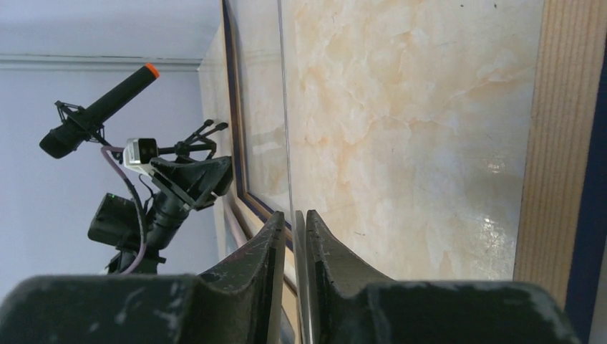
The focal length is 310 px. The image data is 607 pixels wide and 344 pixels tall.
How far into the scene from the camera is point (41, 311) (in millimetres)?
31

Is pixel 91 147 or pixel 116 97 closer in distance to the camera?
pixel 116 97

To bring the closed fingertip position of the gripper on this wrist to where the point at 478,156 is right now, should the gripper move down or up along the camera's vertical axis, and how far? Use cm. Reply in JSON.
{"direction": "up", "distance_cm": 2.8}

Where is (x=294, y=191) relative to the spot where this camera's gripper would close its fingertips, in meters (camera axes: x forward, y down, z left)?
(0.164, -0.003, 0.005)

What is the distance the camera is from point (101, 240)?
464mm

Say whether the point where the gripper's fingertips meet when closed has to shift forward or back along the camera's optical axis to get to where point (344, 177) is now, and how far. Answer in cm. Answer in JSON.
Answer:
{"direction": "forward", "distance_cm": 7.3}

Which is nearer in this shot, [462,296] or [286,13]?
[462,296]

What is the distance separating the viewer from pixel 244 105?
0.45 metres

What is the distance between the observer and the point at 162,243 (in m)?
0.50

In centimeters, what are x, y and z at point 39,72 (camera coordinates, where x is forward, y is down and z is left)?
(74.1, -24.6, 64.0)

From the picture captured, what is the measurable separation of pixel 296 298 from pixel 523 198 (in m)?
0.27

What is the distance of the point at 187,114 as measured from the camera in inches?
34.82

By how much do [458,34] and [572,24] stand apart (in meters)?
0.04

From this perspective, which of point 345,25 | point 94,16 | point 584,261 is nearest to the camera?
point 584,261

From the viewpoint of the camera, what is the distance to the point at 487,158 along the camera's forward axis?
0.12 m

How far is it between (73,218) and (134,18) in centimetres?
54.8

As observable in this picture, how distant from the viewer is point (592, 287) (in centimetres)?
9.6

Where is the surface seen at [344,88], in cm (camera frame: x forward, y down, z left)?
(20.9, -5.8, -2.8)

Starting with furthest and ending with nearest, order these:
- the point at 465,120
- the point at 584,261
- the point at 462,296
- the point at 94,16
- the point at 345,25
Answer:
the point at 94,16
the point at 345,25
the point at 465,120
the point at 584,261
the point at 462,296

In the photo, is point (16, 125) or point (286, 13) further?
point (16, 125)

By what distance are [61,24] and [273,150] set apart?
20.77 inches

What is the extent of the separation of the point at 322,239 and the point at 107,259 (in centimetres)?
93.5

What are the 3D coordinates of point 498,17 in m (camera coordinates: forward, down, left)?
(0.112, -0.058, -0.072)

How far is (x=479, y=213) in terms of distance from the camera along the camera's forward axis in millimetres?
129

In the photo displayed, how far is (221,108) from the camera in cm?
61.8

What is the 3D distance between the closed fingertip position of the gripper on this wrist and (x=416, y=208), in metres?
0.06
